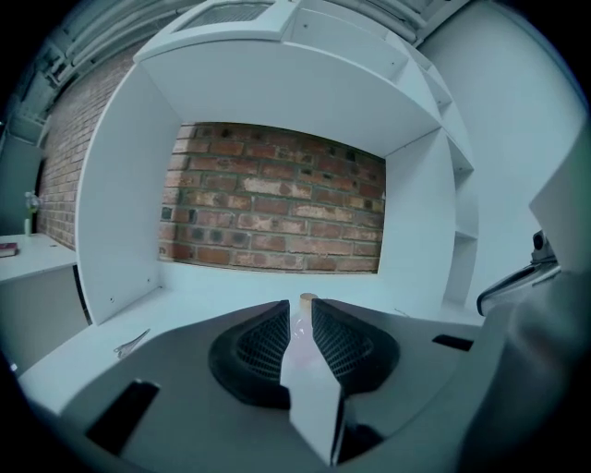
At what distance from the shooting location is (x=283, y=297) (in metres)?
0.37

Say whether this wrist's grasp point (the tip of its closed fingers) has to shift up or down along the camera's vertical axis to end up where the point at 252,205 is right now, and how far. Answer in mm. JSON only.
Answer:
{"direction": "up", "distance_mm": 142}

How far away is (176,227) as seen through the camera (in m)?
0.37

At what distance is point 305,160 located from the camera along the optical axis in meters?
0.45

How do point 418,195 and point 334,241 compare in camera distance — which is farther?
point 334,241

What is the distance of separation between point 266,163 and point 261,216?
17.3 cm

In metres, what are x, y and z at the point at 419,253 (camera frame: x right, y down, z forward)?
(0.318, 0.051, 0.295)

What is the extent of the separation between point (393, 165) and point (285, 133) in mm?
385

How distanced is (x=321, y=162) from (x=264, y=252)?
36.8 cm

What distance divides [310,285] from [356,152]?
1.719 ft

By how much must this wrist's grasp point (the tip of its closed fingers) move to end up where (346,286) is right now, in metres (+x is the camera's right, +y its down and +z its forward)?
(0.147, 0.114, 0.303)

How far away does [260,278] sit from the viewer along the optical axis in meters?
0.36

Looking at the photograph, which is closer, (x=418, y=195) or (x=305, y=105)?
(x=305, y=105)

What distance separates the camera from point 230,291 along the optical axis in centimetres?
34.1

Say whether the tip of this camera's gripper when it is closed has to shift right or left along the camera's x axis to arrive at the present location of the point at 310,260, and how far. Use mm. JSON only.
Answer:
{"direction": "right", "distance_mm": 36}

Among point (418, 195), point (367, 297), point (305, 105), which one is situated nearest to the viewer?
point (305, 105)

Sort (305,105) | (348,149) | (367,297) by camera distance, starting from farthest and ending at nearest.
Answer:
1. (348,149)
2. (367,297)
3. (305,105)

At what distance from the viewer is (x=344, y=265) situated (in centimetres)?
49.7

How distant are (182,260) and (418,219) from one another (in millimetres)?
716

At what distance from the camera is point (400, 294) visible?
1.095 feet

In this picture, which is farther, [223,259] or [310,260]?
[310,260]

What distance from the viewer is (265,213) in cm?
42.9

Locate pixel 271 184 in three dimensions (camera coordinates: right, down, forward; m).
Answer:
(-0.082, -0.159, 0.427)

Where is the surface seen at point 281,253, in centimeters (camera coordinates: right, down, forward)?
(-5.4, 6.3, 44.6)

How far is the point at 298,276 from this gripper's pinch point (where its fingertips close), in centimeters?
28.1

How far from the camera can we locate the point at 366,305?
39.8 centimetres

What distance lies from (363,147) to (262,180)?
1.164ft
